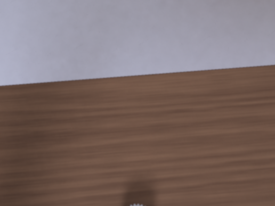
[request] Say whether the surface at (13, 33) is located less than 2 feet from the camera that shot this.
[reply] No.
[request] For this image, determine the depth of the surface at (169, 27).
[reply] 4.2 feet.
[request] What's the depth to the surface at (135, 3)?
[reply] 4.4 feet.
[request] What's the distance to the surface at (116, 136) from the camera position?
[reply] 0.8 feet.
